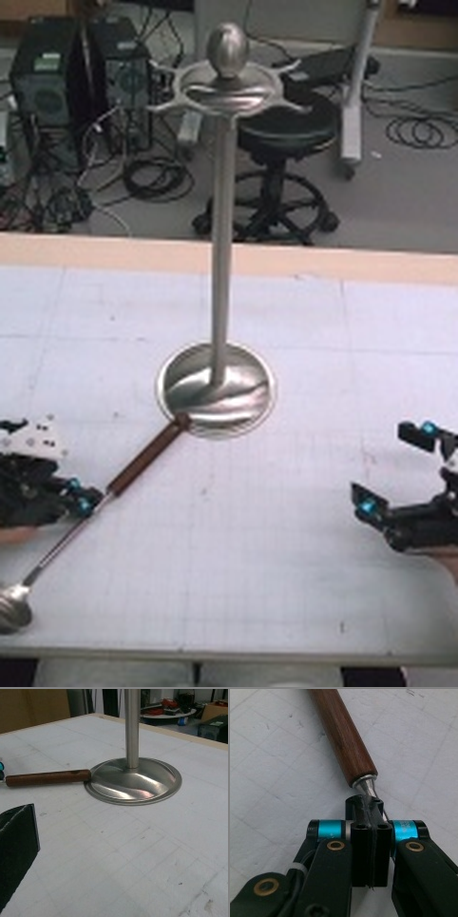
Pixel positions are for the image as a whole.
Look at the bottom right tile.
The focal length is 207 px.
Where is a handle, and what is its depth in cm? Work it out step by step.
Pixel: (343, 737)
Edges: (329, 738), (355, 726)
Apparent span = sqrt((355 - 329)**2 + (738 - 726)**2) = 29 px
Physical span ~ 1.4 cm
Depth = focal length * physical span / apparent span = 207 * 1.4 / 29 = 10.0 cm
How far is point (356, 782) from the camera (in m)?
0.10
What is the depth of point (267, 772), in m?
0.12
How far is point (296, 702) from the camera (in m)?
0.14
